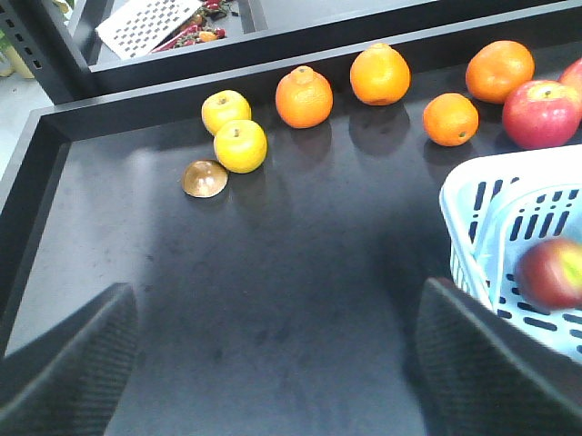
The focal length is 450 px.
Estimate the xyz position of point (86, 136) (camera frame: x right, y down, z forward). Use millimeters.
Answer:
(-354, -115, 823)

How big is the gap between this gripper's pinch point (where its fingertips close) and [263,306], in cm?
44.2

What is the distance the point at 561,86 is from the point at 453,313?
2.019 feet

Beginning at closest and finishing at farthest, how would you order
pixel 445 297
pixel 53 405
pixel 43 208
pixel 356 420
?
1. pixel 53 405
2. pixel 445 297
3. pixel 356 420
4. pixel 43 208

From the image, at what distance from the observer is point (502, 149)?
64.6 centimetres

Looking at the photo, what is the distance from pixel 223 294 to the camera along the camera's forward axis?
570mm

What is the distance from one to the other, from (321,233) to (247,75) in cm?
31.7

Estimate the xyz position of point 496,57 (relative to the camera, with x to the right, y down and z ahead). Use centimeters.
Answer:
(31.0, -20.6, 65.5)

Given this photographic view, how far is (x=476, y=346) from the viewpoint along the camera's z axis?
0.294ft

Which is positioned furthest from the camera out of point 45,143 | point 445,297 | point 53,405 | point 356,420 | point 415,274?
point 45,143

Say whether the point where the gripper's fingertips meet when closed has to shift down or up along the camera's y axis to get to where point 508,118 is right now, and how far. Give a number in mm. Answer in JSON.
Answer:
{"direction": "up", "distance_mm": 141}

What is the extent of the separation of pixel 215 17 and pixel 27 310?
734 mm

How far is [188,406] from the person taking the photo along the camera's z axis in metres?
0.490

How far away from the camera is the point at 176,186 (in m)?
0.708

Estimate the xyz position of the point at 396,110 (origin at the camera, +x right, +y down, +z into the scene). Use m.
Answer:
(0.188, -0.147, 0.738)

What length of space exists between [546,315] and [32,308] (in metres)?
0.630

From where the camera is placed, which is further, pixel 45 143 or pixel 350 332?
pixel 45 143

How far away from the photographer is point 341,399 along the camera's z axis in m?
0.471

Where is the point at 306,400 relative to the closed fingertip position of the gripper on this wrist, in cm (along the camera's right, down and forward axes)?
(2.7, 18.0, 35.4)

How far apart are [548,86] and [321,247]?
0.363 m

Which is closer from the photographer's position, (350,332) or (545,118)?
(350,332)

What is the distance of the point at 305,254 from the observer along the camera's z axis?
588 mm

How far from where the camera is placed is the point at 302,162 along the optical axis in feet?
2.289

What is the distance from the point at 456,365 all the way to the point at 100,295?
80mm

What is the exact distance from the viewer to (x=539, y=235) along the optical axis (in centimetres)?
53.0

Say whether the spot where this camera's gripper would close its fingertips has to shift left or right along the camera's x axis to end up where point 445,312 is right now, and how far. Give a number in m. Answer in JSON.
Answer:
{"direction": "right", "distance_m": 0.037}

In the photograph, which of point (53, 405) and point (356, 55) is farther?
point (356, 55)
